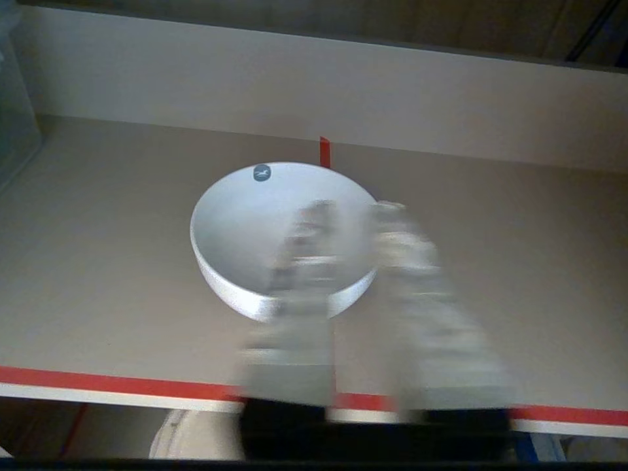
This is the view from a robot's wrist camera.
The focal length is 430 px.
Q: How much extra depth does the surface at (311, 42) have over the dish at (250, 229)? Tell me briefly.
A: 0.087 meters, approximately.
